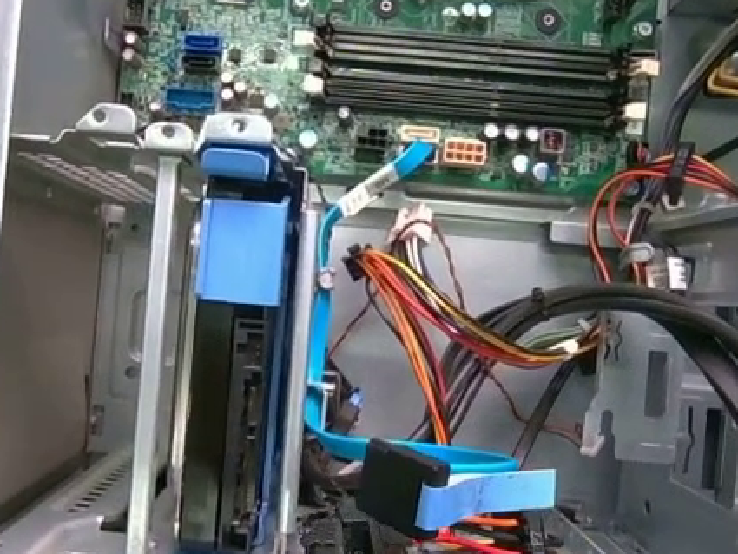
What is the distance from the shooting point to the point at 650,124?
0.339 m

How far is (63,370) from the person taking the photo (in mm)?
279

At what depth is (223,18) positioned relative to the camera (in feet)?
1.057

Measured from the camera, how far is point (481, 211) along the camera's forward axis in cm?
33.7

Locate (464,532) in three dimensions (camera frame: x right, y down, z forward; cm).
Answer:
(2.5, 6.6, 18.0)

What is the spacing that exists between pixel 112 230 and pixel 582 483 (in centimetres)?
26.2

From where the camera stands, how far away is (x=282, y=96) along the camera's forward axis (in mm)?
323

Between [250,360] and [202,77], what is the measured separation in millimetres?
187

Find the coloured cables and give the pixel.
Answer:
[450, 318]

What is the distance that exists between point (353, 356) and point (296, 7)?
169 mm

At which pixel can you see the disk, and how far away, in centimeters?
(221, 435), 18.0 centimeters

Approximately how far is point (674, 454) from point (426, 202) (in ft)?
0.499

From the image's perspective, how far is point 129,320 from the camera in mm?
330

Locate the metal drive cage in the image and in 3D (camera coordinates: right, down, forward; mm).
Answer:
(59, 382), at (-128, 44, 274)

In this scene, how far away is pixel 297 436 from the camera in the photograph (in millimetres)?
188

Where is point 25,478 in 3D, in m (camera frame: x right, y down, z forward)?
(-0.124, 0.072, 0.236)

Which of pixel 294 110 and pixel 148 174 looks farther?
pixel 294 110

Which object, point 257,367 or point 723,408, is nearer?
point 257,367

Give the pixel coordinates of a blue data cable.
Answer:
(315,363)

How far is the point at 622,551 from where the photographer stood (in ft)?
0.989

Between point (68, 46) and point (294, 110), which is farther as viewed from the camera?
point (294, 110)
